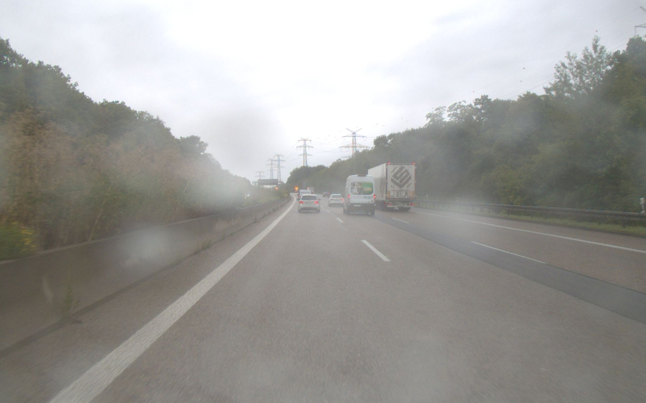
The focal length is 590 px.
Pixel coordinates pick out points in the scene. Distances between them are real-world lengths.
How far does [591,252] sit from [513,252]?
88.0 inches

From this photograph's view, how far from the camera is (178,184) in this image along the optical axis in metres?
15.4

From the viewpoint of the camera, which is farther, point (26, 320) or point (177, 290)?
point (177, 290)

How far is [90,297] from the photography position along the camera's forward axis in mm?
7578

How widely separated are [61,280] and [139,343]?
162 centimetres

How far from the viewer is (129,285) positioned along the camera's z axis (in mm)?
9178

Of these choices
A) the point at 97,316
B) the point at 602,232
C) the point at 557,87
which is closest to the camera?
the point at 97,316

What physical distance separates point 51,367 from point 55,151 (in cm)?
532

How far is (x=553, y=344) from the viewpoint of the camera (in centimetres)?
618

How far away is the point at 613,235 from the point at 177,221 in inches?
636

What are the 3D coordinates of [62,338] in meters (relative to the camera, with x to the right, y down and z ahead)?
(-2.72, 1.37, 6.18)

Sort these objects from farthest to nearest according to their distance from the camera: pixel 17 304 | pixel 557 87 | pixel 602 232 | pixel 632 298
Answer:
pixel 557 87 > pixel 602 232 > pixel 632 298 > pixel 17 304

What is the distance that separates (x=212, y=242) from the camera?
16.2m

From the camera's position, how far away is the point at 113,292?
28.2 feet

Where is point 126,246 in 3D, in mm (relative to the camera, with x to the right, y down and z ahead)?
(-3217, 705, 9663)

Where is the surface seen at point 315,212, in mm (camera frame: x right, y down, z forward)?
(-548, 812, 45048)

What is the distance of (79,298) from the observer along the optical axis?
23.8 ft

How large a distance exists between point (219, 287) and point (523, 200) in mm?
36202

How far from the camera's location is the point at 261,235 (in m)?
21.7

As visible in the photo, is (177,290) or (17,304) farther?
(177,290)

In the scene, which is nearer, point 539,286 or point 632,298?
point 632,298

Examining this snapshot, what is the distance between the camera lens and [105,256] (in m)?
8.75

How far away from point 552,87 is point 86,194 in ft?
109
